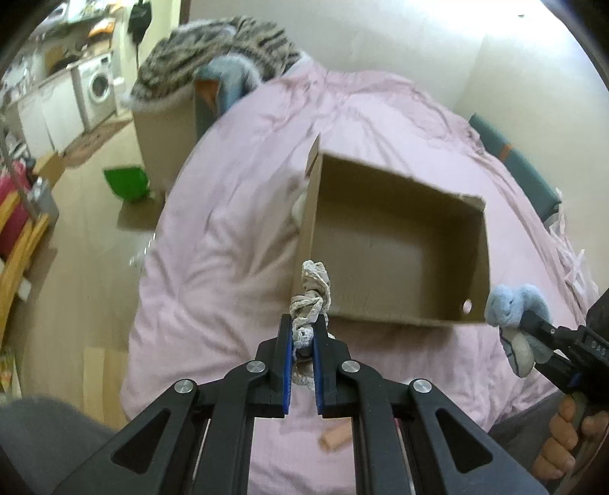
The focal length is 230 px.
> Give me the range from the camera to the pink duvet at (236, 236). Give it in centimetres.
34.7 centimetres.
> Which object lies further away from the lens, pixel (268, 88) or pixel (171, 312)?
Pixel (268, 88).
> Range to the open cardboard box at (396, 244) in centimetres?
36.1 centimetres.
